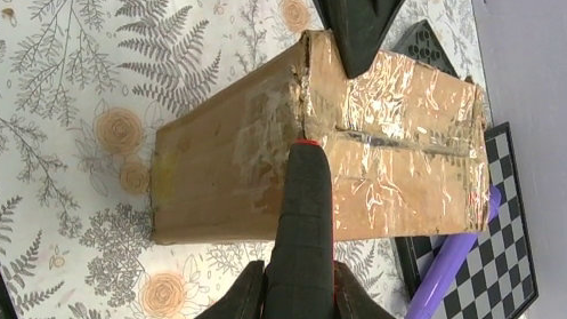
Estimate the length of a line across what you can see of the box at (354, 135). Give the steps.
Real size ≈ 26.3 cm
Edges: (156, 139), (482, 133)
Size in pixels = √((482 - 156)² + (139 - 133)²) = 326 px
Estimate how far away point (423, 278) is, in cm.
58.7
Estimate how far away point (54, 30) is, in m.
0.347
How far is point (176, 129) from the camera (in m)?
0.360
